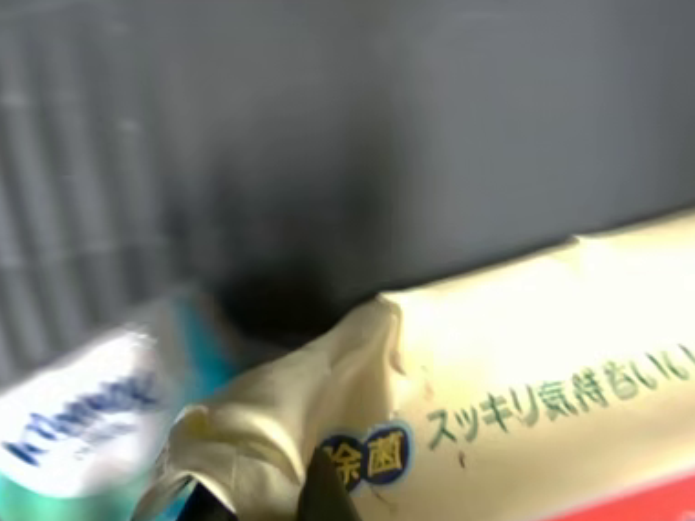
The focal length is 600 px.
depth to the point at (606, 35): 13.7 centimetres.
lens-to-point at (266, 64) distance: 13.2 centimetres.
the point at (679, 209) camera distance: 14.8 centimetres.
